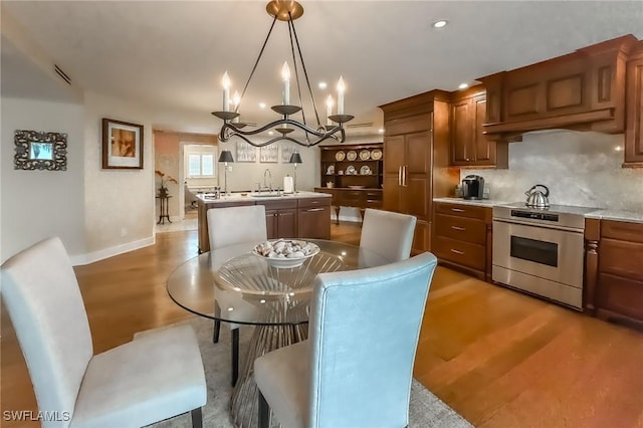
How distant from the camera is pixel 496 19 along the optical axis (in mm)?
2326

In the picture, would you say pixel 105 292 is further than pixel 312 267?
Yes

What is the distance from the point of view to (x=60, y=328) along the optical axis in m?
1.17

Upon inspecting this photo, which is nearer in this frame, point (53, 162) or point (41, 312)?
point (41, 312)

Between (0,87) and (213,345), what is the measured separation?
360 centimetres

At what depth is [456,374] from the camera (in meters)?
2.07

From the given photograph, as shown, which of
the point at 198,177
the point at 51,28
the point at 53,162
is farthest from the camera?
the point at 198,177

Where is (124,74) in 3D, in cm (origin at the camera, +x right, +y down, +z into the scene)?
(-223, -157, 361)

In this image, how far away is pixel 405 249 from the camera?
223 centimetres

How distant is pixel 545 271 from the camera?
325 centimetres

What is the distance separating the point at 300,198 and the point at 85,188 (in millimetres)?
3002

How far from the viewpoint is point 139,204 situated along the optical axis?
541 cm

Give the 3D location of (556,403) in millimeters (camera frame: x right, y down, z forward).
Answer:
(1317, 1063, 1799)

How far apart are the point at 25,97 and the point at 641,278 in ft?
21.6

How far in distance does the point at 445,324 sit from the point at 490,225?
1.58 meters

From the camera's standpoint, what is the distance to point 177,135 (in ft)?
28.8

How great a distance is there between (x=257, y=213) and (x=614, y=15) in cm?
308

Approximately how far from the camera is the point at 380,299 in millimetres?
965

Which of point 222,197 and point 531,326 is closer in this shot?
point 531,326

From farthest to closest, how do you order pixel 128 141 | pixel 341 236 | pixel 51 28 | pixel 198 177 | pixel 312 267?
pixel 198 177 → pixel 341 236 → pixel 128 141 → pixel 51 28 → pixel 312 267

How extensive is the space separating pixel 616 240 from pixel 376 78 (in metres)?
2.82

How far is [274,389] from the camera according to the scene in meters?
1.22

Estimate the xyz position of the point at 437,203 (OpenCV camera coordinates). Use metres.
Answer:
(1.62, -0.15, 4.47)
